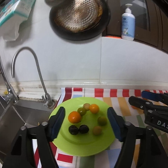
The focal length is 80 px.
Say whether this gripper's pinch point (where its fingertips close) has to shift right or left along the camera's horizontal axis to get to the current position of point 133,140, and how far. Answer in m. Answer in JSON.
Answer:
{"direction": "right", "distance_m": 0.039}

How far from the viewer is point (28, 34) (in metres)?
0.248

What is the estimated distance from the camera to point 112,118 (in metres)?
0.088

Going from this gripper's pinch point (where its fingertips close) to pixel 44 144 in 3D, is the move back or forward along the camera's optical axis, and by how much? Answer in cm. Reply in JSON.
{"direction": "back", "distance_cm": 8.4}

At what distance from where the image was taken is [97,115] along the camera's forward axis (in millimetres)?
255

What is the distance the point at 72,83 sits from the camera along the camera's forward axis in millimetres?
365

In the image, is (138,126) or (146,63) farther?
(146,63)

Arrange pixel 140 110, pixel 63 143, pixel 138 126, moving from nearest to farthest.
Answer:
1. pixel 63 143
2. pixel 138 126
3. pixel 140 110

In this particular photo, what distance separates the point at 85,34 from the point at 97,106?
0.249 metres

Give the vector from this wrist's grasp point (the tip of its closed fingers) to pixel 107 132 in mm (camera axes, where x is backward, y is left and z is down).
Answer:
(-59, -63, 96)

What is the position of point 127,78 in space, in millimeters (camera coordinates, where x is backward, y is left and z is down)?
(-342, -208, -27)

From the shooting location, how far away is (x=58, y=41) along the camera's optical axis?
0.277 metres

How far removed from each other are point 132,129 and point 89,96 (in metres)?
0.295

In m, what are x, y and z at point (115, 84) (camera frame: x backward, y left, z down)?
(-0.351, -0.145, 0.000)

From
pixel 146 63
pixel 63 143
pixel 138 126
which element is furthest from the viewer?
pixel 146 63

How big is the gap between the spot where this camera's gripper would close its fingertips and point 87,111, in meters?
0.152

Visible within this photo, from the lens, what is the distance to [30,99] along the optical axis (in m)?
0.355

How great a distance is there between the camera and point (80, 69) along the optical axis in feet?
1.106

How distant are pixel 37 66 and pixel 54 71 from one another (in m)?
0.117

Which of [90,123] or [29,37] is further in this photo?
[29,37]

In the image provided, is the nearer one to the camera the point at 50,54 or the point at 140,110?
the point at 140,110

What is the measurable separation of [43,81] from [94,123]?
32.1 cm

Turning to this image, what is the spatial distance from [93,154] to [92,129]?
82 mm

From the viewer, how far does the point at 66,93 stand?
1.200 feet

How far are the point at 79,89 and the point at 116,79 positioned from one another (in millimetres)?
180

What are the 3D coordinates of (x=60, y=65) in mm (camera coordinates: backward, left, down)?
(-334, 105, -80)

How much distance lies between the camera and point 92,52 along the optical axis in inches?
11.70
